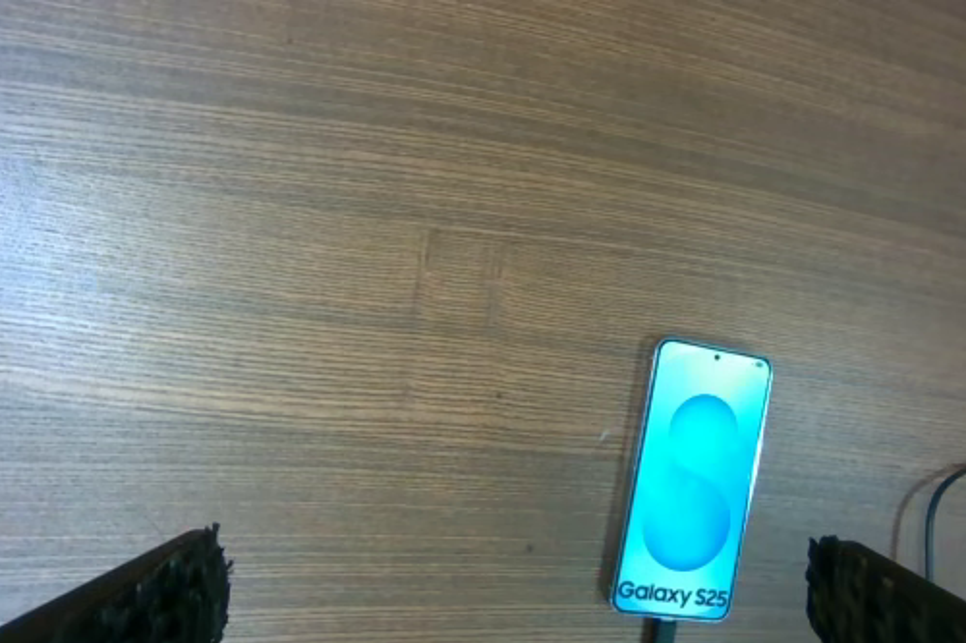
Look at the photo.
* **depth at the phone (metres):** 0.33
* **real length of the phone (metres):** 0.14
